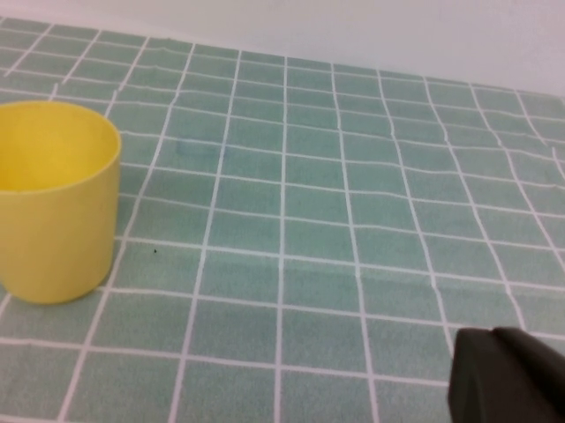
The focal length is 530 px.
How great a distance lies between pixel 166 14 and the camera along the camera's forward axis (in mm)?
553

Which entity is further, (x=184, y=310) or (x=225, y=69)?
(x=225, y=69)

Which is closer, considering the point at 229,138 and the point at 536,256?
the point at 536,256

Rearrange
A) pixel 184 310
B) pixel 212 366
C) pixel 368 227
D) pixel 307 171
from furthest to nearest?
pixel 307 171, pixel 368 227, pixel 184 310, pixel 212 366

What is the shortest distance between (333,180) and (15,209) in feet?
0.791

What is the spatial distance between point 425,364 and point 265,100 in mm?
287

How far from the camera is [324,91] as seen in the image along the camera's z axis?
52.2 centimetres

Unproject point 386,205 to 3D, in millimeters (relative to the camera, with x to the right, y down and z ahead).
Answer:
(81, -10, 394)

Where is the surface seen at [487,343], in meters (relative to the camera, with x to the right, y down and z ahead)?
(0.041, 0.024, 0.103)

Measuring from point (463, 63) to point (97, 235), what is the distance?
0.447 m

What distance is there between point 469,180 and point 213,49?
292mm

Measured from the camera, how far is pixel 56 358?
0.264 m

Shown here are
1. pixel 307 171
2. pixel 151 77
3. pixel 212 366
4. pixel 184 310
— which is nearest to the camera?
pixel 212 366

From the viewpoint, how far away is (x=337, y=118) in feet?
1.585

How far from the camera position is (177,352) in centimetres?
27.6

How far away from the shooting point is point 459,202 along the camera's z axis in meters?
0.410

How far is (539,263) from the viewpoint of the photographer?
0.370m

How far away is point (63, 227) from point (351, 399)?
0.535 ft

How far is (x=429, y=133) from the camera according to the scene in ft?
1.586

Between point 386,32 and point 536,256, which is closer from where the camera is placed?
point 536,256

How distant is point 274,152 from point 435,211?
0.433 feet

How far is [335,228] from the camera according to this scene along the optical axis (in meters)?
0.367

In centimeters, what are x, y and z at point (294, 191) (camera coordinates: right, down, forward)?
(1.3, -2.0, 39.2)
